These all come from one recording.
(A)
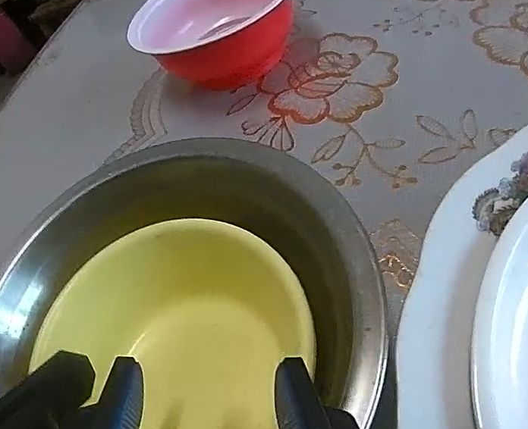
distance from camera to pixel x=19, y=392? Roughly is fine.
0.11 meters
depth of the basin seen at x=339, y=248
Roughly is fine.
0.14 meters
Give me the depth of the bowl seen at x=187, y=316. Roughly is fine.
0.20 meters
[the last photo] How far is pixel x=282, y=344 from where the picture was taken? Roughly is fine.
0.17 meters
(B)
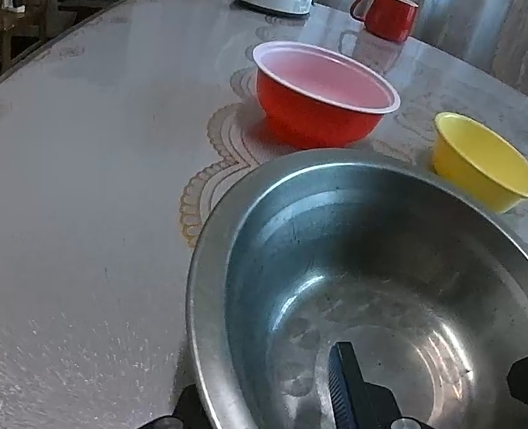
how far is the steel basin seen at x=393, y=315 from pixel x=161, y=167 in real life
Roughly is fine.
0.16 meters
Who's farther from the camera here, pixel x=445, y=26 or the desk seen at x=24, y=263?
Pixel x=445, y=26
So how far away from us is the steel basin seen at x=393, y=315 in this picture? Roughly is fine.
0.17 meters
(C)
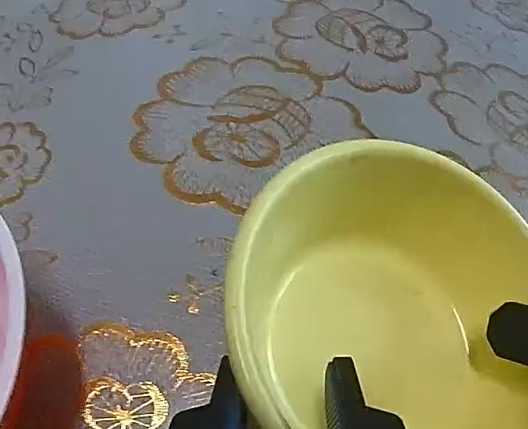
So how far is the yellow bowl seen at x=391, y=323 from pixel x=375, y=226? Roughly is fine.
0.04 meters
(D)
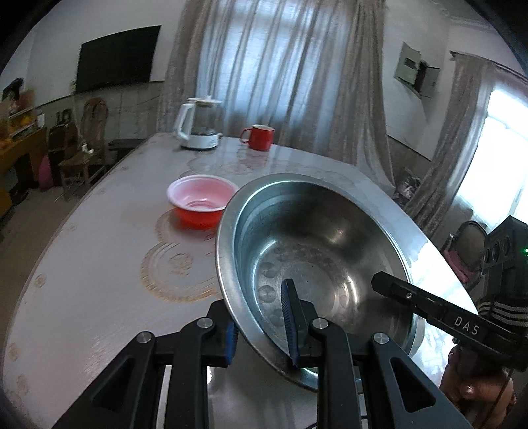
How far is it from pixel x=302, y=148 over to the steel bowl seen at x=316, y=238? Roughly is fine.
1.85 meters
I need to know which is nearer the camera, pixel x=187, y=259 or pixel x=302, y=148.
Pixel x=187, y=259
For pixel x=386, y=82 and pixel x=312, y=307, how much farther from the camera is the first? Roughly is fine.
1.43 meters
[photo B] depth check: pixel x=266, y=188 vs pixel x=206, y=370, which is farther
Pixel x=266, y=188
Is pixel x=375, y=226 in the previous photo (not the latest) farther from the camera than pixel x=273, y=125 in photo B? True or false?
False
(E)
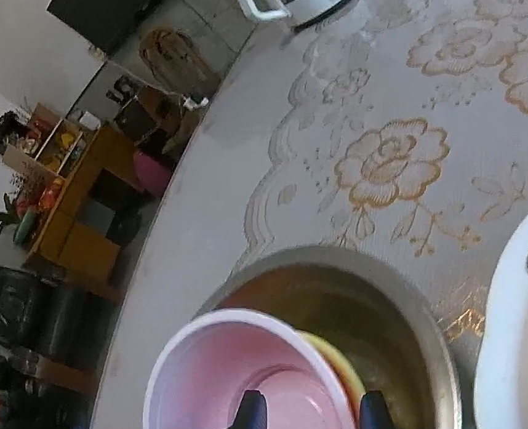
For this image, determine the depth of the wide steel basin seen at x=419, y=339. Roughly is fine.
0.12 meters
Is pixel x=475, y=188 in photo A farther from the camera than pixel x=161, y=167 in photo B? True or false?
False
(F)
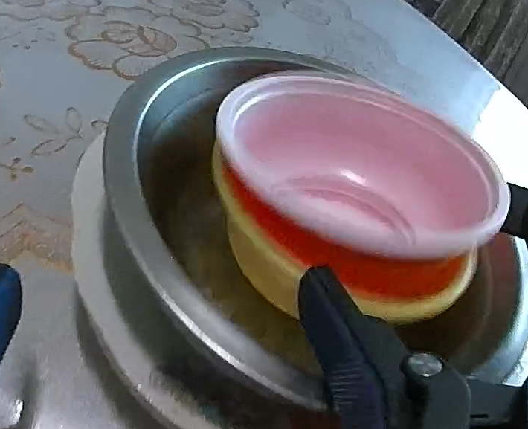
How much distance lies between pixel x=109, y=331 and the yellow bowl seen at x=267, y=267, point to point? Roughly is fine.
0.05 meters
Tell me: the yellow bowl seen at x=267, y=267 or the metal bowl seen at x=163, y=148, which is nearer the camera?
The yellow bowl
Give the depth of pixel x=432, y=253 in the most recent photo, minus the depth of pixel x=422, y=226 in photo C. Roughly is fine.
-0.04 meters
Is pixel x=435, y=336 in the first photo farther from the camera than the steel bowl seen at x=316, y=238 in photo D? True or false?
False
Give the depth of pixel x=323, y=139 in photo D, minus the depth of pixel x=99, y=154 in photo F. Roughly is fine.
1.54 meters
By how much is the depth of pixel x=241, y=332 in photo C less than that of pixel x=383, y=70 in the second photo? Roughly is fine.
0.39 meters
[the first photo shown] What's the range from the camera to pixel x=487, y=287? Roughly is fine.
0.13 meters
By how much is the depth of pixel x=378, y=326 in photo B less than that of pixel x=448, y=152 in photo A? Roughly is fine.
0.05 meters
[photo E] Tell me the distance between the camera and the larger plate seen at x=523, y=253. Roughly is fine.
0.12 meters
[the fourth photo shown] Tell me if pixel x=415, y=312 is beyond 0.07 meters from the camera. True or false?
True
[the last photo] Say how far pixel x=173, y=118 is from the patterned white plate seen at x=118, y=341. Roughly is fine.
0.09 meters
